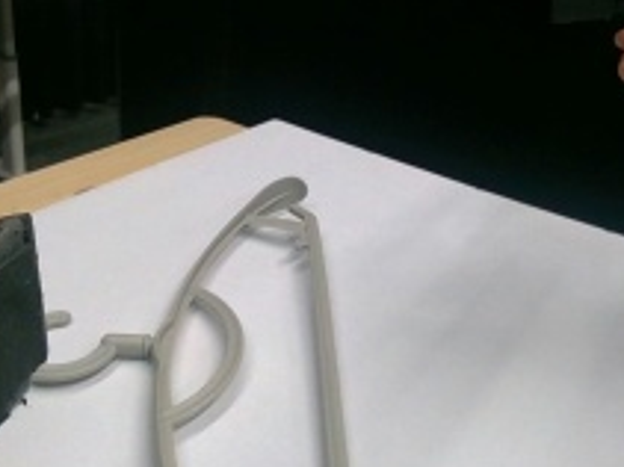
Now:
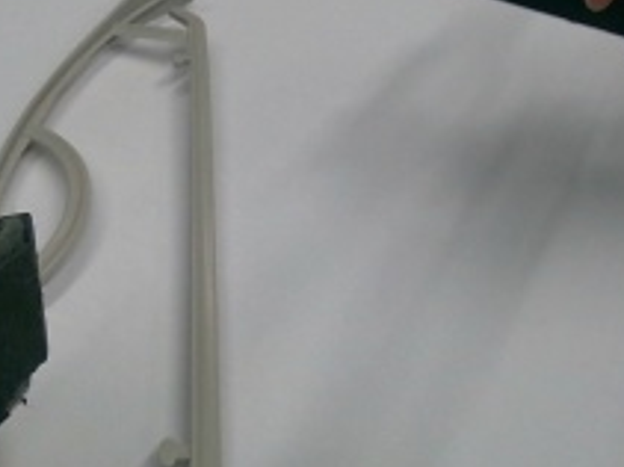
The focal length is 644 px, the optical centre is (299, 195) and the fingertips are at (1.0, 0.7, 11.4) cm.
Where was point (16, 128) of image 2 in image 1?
[183, 287]
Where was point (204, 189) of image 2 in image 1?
[326, 342]
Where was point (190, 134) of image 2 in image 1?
[310, 301]
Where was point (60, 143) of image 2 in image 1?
[216, 300]
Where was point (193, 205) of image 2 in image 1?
[320, 353]
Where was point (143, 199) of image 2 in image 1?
[279, 347]
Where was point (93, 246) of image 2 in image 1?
[246, 378]
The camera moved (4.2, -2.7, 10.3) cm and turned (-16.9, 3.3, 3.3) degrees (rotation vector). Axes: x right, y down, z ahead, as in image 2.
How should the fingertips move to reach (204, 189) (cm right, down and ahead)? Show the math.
In image 1: (326, 342)
Lens distortion: small
Corrected for the turn = (326, 342) rotated by (16.9, -3.3, -3.3) degrees = (291, 149)
Shift in x = 291 - 204 = 87 px
Pixels from centre = 291 - 299 = -8 px
Depth = (focal length × move right - pixels from centre × move ahead) / shift = (644 × 4.2 - (-8) × 10.3) / 87 = (2704.8 - (-82.4)) / 87 = 2787.2 / 87 = 32.0 cm
Right of the camera = (x - centre x) × depth / focal length = (204 - 299) × 32.0 / 644 = -4.7 cm
Down from the camera = (y - centre y) × depth / focal length = (189 - 195) × 32.0 / 644 = -0.3 cm
From the fingertips = (right, down, depth) - fingertips = (-4.7, -0.3, 32.0) - (1.0, 0.7, 11.4) = (-5.7, -1.0, 20.6) cm
Would the fingertips close on that exact spot? no
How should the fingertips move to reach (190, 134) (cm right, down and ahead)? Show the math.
In image 1: (310, 301)
Lens distortion: small
Corrected for the turn = (310, 301) rotated by (16.9, -3.3, -3.3) degrees = (273, 110)
Shift in x = 273 - 190 = 83 px
Pixels from centre = 273 - 299 = -26 px
Depth = (focal length × move right - pixels from centre × move ahead) / shift = (644 × 4.2 - (-26) × 10.3) / 83 = (2704.8 - (-267.8)) / 83 = 2972.6 / 83 = 35.8 cm
Right of the camera = (x - centre x) × depth / focal length = (190 - 299) × 35.8 / 644 = -6.1 cm
Down from the camera = (y - centre y) × depth / focal length = (134 - 195) × 35.8 / 644 = -3.4 cm
From the fingertips = (right, down, depth) - fingertips = (-6.1, -3.4, 35.8) - (1.0, 0.7, 11.4) = (-7.1, -4.1, 24.4) cm
Would the fingertips close on that exact spot? no
